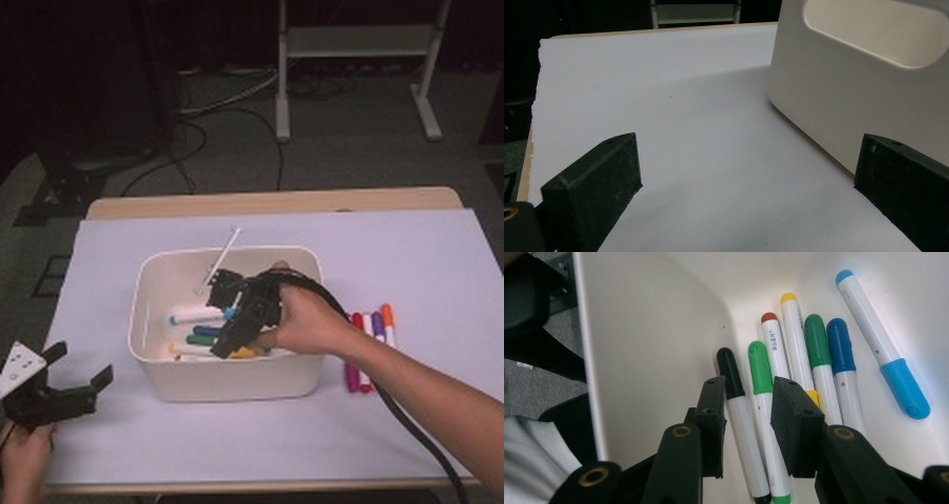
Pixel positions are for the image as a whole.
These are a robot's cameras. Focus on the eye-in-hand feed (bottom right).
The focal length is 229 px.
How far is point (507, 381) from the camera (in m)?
1.10
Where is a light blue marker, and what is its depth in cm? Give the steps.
Position in the image: (879, 346)
Edges: (843, 270), (921, 418)
Size in the image = √((921 - 843)² + (418 - 270)²) = 167 px
Actual size ≈ 13.3 cm
Depth = focal length · actual size / size in the image = 229 · 13.3 / 167 = 18.2 cm
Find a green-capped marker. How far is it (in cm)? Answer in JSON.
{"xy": [761, 410], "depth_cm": 18.7}
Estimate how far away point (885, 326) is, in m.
0.19
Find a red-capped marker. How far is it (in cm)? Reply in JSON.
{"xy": [774, 346], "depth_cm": 19.6}
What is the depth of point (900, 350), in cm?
18.3
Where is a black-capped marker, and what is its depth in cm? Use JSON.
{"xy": [738, 410], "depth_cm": 18.9}
